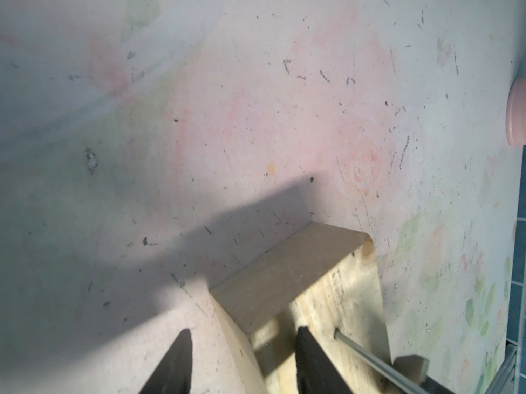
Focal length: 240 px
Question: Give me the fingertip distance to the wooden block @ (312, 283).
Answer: 3.4 cm.

